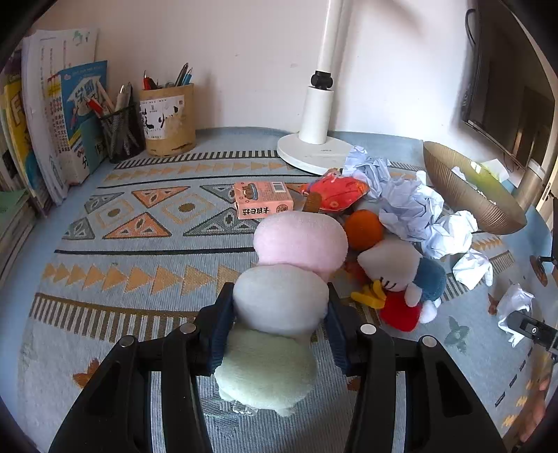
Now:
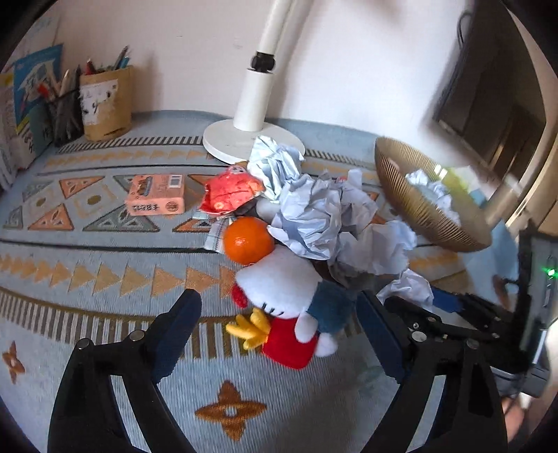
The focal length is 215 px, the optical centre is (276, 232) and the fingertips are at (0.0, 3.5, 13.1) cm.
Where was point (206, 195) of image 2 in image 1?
[310, 198]
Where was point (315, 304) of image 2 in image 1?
[419, 276]
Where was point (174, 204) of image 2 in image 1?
[285, 207]
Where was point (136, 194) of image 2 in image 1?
[244, 198]
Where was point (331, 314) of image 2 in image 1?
[434, 281]
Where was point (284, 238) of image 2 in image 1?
[391, 225]
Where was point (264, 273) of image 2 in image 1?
[382, 253]
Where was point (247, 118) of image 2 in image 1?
[313, 132]
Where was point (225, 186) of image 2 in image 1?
[335, 188]
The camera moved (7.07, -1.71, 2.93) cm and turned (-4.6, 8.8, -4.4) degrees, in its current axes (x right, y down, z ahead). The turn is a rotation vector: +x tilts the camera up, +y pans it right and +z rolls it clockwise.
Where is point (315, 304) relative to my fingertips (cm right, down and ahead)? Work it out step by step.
Match in image 1: (419, 276)
Lens distortion: too large to triangulate
Estimated depth ≈ 13.2 cm
Right of the camera ≈ 2.5 cm
Down from the camera ≈ 4.7 cm
From the fingertips = (right, down, depth) − fingertips = (2.5, 4.7, 13.2) − (0.0, 3.5, 13.1) = (2.5, 1.2, 0.1) cm
Is that point where the fingertips would close? maybe
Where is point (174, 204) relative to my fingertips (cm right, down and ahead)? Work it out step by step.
Match in image 1: (285, 207)
Lens distortion: too large to triangulate
Estimated depth ≈ 17.7 cm
Right of the camera ≈ -9.1 cm
Down from the camera ≈ -2.5 cm
From the fingertips = (right, down, depth) − fingertips = (-9.1, -2.5, 17.7) − (0.0, 3.5, 13.1) = (-9.1, -6.0, 4.6) cm
Is that point where the fingertips would close? no
